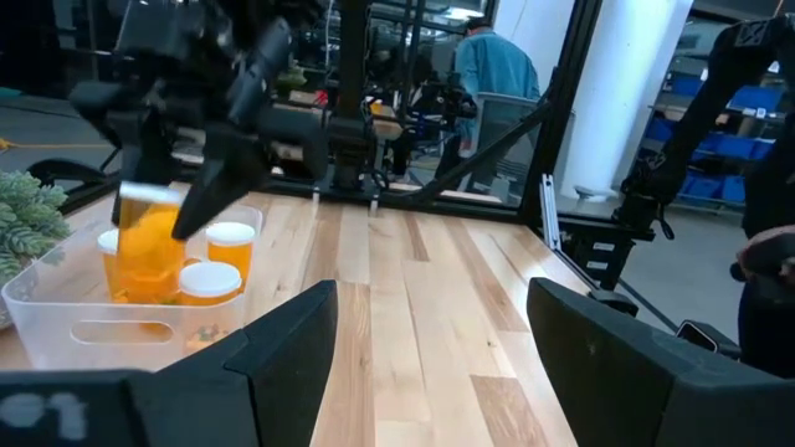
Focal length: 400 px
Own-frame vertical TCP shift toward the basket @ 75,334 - Down
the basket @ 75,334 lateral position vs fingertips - 21.7 centimeters left
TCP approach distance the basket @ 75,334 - 11.6 centimeters
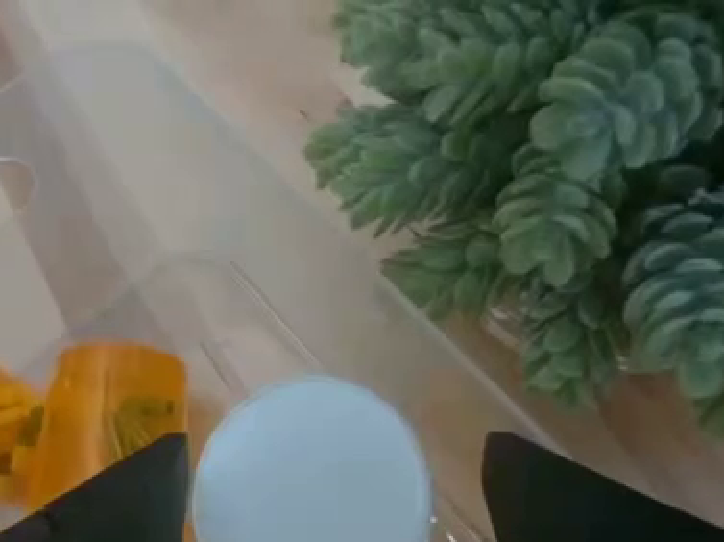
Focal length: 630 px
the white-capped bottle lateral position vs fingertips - 0.5 centimeters left
